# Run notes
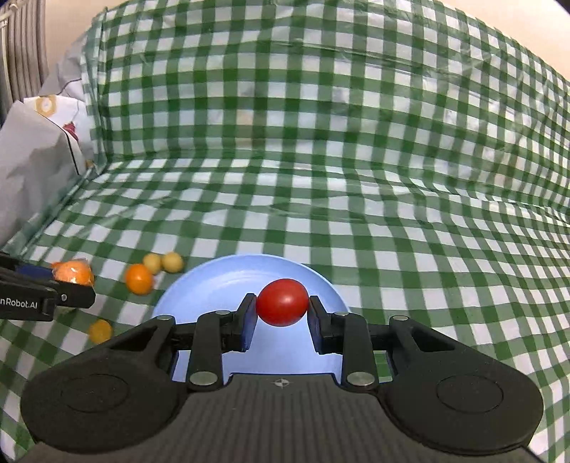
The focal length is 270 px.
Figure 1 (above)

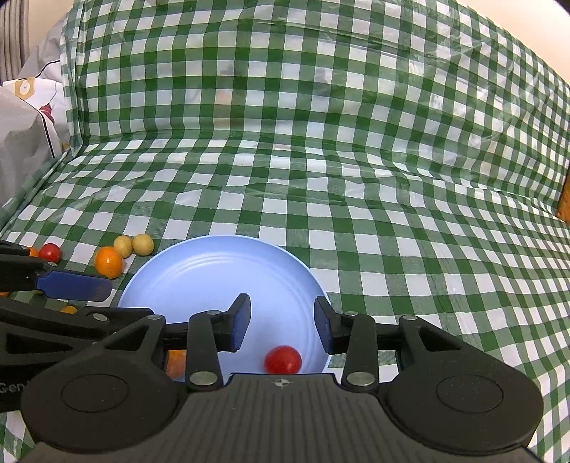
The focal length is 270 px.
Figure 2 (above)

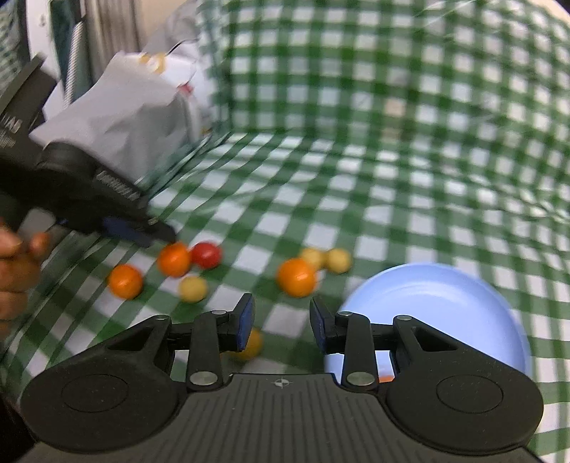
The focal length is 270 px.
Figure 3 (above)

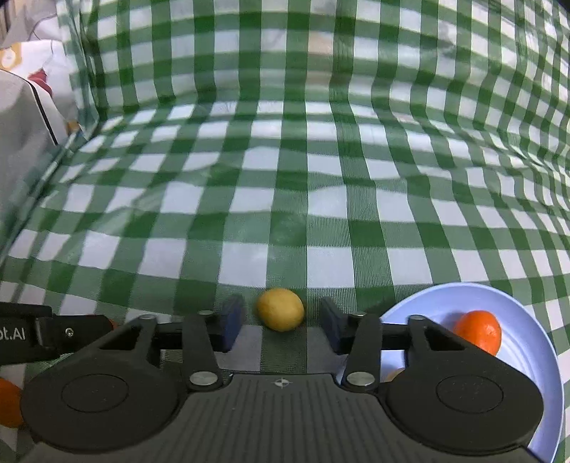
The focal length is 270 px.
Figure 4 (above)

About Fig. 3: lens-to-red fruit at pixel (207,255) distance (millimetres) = 269
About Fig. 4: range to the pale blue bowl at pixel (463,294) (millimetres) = 146
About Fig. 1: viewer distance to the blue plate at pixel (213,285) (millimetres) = 290
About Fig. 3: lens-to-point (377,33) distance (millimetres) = 337
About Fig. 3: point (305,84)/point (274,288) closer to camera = point (274,288)
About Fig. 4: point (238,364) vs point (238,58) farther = point (238,58)
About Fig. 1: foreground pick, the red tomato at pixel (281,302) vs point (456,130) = red tomato at pixel (281,302)
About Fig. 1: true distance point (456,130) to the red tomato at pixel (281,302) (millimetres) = 554
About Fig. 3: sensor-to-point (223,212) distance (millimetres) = 340
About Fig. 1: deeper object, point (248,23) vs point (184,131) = point (184,131)
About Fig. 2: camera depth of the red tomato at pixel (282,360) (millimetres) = 193
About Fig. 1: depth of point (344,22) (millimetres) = 374
